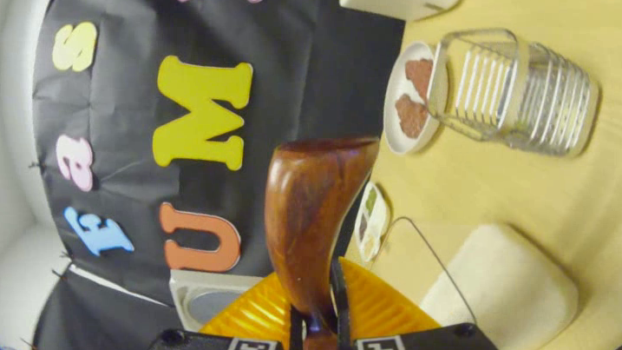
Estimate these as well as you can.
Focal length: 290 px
As far as I can tell, point 193,72 is 71.8 centimetres from the camera.
The camera depth at point 387,285 is 11.5 centimetres.
Seen from the camera, point 361,307 lies at a depth of 9.8 centimetres.
The camera depth at point 137,93 is 72.8 centimetres.
When point 283,5 and point 418,16 are compared by camera distance, the farther is point 283,5.
The distance from the camera to point 96,200 comes out to 84.0 centimetres.
Point 193,72 lies at a distance from point 96,200 of about 67.4 centimetres.
